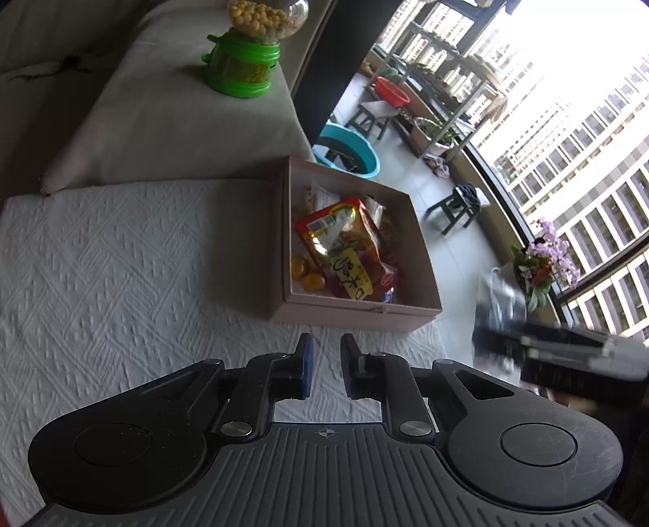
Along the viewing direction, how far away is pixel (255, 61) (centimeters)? 26.9 cm
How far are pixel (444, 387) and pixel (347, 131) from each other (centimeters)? 149.8 cm
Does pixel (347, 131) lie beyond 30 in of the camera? Yes
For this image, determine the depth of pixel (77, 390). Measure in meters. 0.197 m
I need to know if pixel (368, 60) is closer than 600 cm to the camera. Yes
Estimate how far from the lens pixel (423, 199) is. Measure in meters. 1.729 m
